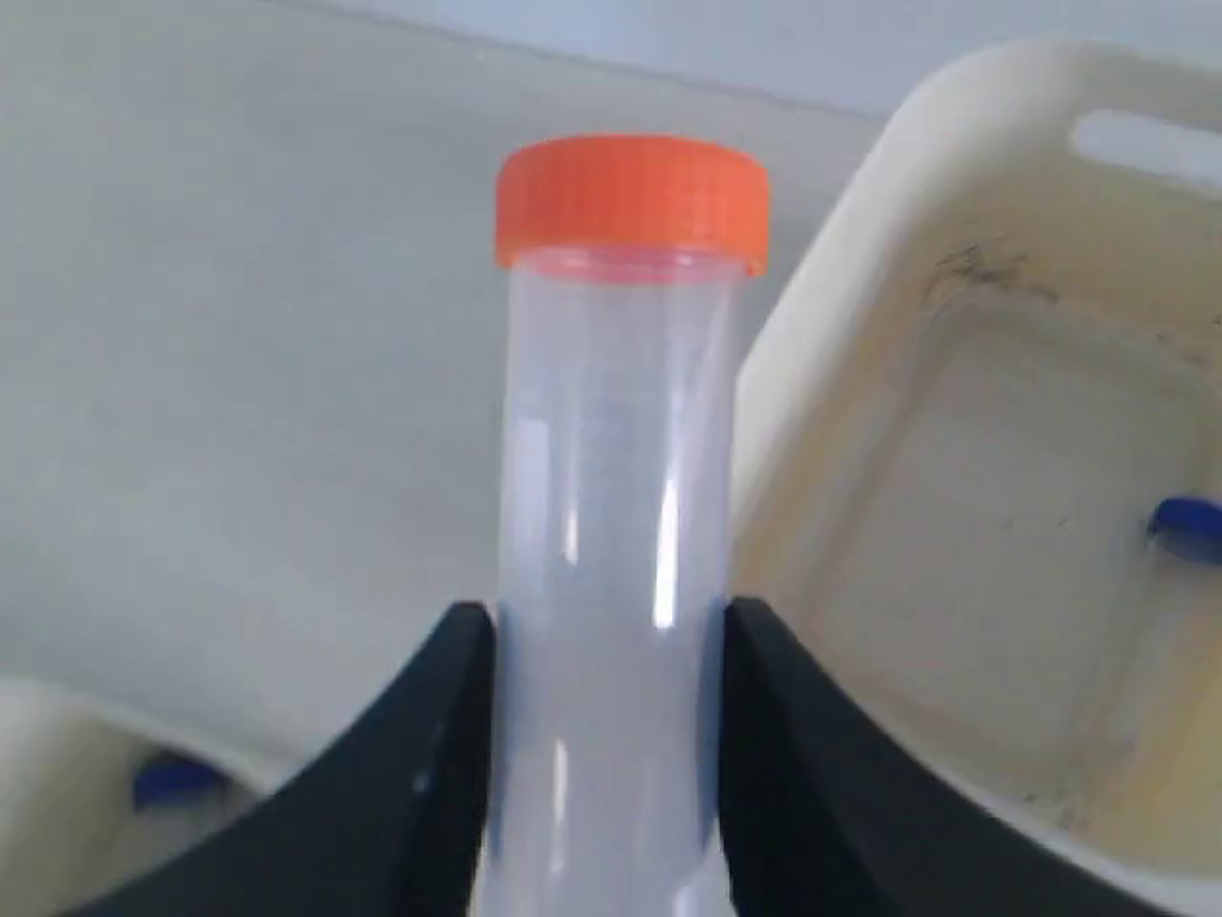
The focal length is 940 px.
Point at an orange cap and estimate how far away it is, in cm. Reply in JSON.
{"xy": [669, 191], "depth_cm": 9.9}
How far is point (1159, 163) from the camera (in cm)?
33.7
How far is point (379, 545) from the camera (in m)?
0.439
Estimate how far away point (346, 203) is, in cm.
53.7
